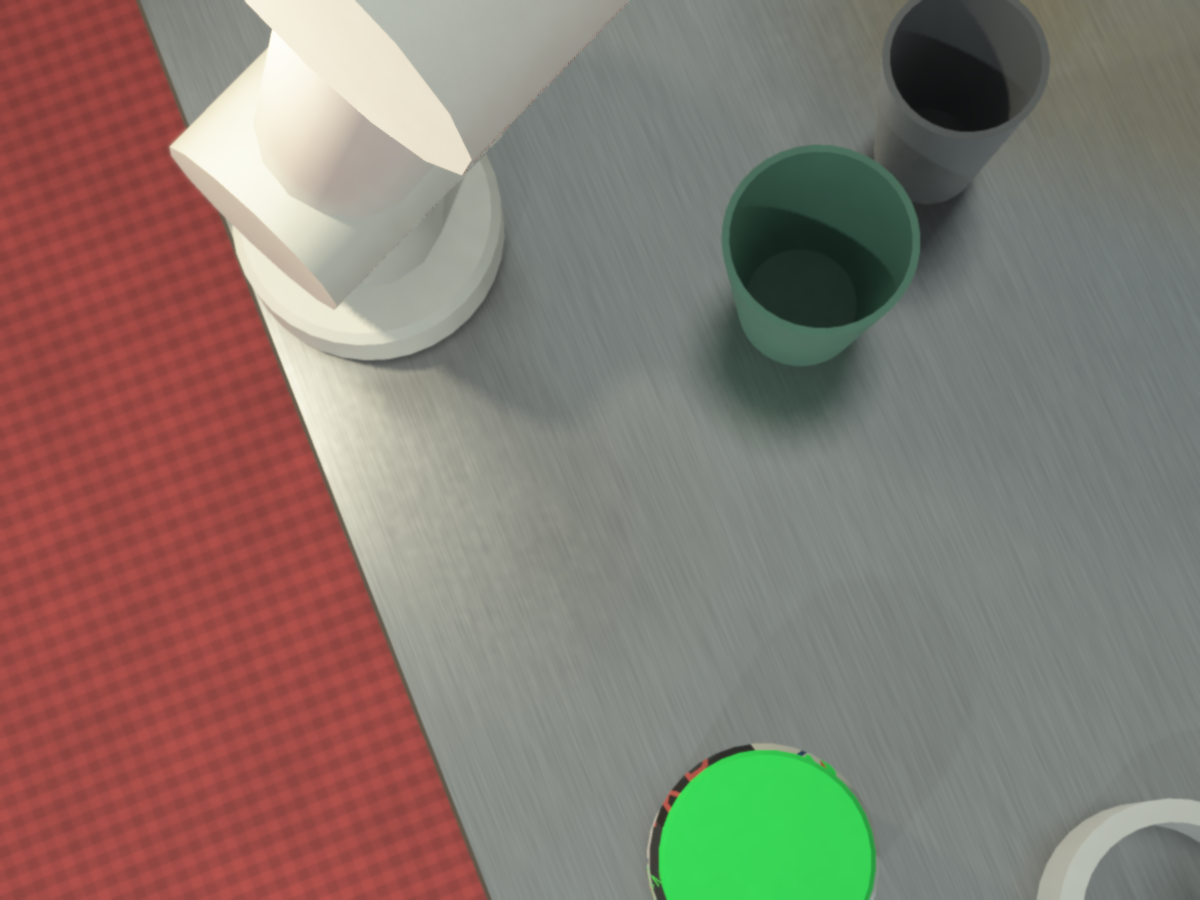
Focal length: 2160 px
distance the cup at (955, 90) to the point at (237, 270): 876 millimeters
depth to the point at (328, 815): 1611 millimeters
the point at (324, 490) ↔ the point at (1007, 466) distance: 826 millimeters
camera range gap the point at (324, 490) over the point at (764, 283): 716 millimeters
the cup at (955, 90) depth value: 936 millimeters
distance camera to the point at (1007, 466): 930 millimeters
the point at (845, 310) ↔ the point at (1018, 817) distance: 228 millimeters
